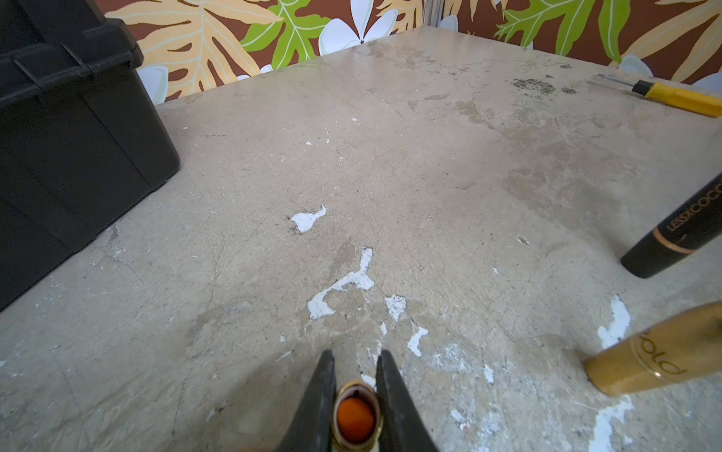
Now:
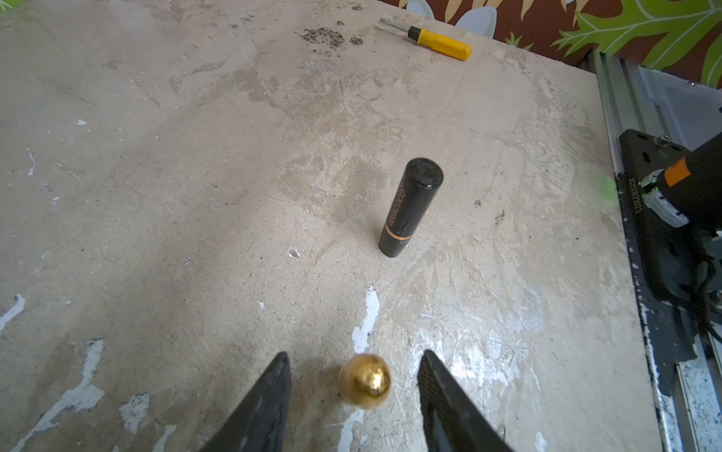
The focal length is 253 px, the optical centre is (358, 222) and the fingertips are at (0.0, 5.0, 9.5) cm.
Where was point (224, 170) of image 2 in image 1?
[453, 165]
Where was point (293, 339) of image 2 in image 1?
[530, 309]
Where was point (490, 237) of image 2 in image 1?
out of view
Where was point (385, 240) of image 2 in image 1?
[638, 255]
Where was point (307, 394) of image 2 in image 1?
[550, 363]
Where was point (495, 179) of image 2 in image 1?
out of view
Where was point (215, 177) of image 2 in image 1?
[446, 167]
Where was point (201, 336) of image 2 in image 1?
[443, 274]
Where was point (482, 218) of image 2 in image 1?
out of view
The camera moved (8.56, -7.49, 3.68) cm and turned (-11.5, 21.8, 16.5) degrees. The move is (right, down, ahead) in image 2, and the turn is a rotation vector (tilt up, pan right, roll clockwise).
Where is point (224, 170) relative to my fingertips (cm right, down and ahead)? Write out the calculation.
Same point in image 1: (453, 165)
Lens distortion: small
Corrected for the turn = (453, 165) rotated by (11.5, -21.8, -16.5) degrees = (329, 101)
Parallax in x = 329 - 224 = 105 px
Pixels from centre = 329 - 358 = -29 px
Depth = (focal length * move right - pixels from centre * move ahead) / parallax = (253 * 8.56 - (-29) * 3.68) / 105 = (2165.68 - (-106.72)) / 105 = 2272.4 / 105 = 21.6 cm
Right of the camera ≈ -11.4 cm
Down from the camera ≈ -4.1 cm
From the fingertips = (right, down, depth) - fingertips = (-11.4, -4.1, 21.6) - (0.0, 5.0, 9.5) = (-11.4, -9.1, 12.1) cm
If I closed now, would that point be between the fingertips? no
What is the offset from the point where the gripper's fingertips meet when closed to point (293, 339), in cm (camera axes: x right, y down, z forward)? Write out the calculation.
Same point in image 1: (530, 309)
Lens distortion: small
Corrected for the turn = (530, 309) rotated by (11.5, -21.8, -16.5) degrees = (419, 216)
Parallax in x = 419 - 293 = 126 px
Pixels from centre = 419 - 358 = 61 px
Depth = (focal length * move right - pixels from centre * move ahead) / parallax = (253 * 8.56 - 61 * 3.68) / 126 = (2165.68 - 224.48) / 126 = 1941.2 / 126 = 15.4 cm
Right of the camera ≈ -4.0 cm
Down from the camera ≈ 6.7 cm
From the fingertips = (right, down, depth) - fingertips = (-4.0, 6.7, 15.4) - (0.0, 5.0, 9.5) = (-4.0, 1.7, 5.9) cm
If I closed now, would that point be between the fingertips? no
